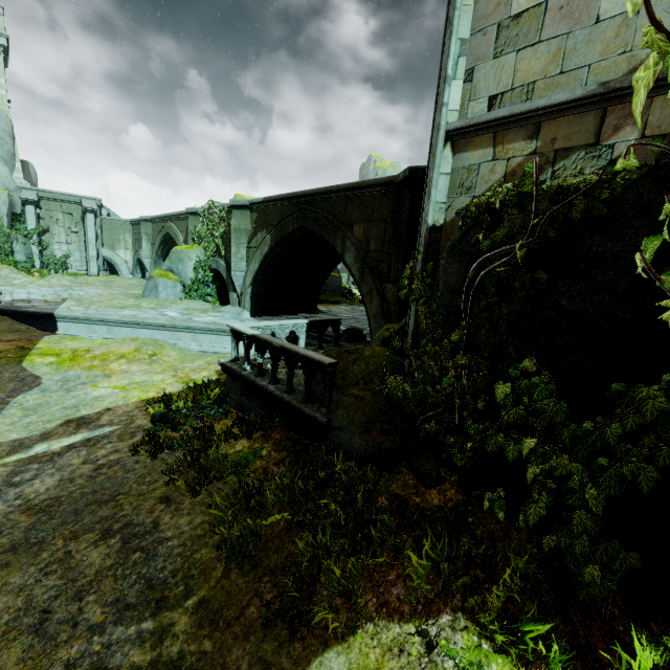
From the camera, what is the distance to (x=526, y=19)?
4.43 meters

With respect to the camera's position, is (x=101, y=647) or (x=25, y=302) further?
(x=25, y=302)

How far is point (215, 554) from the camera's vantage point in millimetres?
4004

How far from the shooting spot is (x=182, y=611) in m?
3.39

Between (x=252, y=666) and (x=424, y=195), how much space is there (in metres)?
6.50

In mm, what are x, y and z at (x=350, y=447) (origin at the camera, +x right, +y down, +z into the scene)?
(232, 1718, 5113)

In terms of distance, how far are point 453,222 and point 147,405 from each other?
741 cm

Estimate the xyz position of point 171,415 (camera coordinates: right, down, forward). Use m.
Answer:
(-3.66, 1.79, 7.49)

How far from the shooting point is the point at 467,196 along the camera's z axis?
17.0 ft

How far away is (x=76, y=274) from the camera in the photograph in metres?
26.0

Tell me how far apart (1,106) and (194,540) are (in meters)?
33.1

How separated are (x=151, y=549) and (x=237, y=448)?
2.16 m

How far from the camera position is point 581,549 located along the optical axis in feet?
10.2

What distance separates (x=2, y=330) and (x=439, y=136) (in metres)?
15.5

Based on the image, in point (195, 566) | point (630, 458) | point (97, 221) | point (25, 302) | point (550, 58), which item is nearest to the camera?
point (630, 458)

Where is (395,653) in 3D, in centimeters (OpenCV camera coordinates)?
(53, 283, 297)

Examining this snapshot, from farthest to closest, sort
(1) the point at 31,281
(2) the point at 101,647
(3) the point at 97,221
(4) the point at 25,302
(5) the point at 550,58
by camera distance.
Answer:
(3) the point at 97,221
(1) the point at 31,281
(4) the point at 25,302
(5) the point at 550,58
(2) the point at 101,647

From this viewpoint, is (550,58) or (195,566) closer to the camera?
(195,566)

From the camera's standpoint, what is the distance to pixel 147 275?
2606cm

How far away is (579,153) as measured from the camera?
4133 millimetres

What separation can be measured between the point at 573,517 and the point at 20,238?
32.8 metres

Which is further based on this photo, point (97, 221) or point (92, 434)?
point (97, 221)

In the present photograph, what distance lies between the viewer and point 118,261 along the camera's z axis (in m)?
28.5
